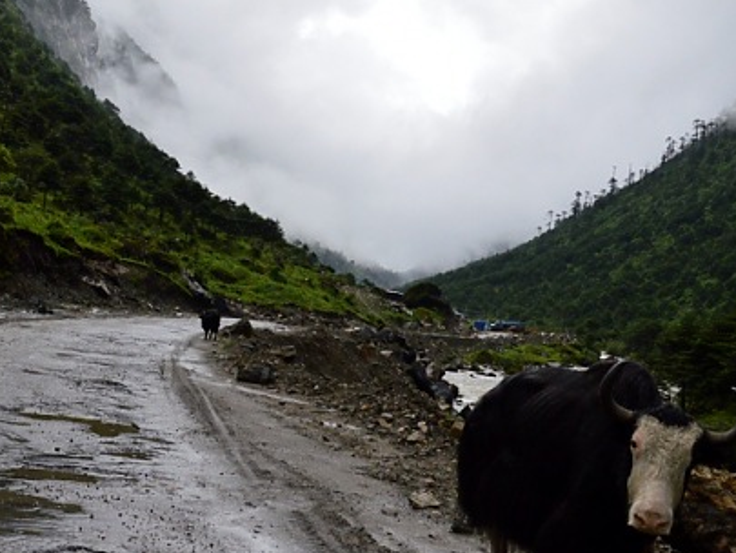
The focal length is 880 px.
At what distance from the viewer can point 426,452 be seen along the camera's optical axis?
41.6 ft

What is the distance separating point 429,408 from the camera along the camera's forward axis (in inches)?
688

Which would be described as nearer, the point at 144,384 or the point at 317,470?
the point at 317,470

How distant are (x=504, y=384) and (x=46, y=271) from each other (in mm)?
38602

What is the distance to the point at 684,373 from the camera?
143 feet

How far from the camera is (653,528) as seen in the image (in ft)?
16.6

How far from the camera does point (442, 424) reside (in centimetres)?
1489

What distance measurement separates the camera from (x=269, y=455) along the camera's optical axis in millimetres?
10850

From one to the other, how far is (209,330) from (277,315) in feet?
92.5

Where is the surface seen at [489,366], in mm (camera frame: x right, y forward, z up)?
(7356, 53669, -5528)

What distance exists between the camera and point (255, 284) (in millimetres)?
65076

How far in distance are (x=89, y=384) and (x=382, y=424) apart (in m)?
5.09

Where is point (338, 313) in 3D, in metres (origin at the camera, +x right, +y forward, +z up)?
(-2.21, 65.61, -2.85)

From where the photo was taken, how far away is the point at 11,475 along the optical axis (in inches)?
312

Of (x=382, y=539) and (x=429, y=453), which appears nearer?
(x=382, y=539)

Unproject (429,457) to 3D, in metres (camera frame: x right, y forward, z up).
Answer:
(0.87, 12.36, -2.56)

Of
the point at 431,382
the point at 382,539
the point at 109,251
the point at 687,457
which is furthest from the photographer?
the point at 109,251

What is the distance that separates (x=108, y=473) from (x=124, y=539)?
227 centimetres

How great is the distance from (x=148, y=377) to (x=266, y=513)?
9759 mm

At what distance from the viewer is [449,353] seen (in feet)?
183

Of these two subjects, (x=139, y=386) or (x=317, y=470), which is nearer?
(x=317, y=470)

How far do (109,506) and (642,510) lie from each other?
4.50 meters

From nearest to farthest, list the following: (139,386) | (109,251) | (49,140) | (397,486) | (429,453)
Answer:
(397,486) → (429,453) → (139,386) → (109,251) → (49,140)
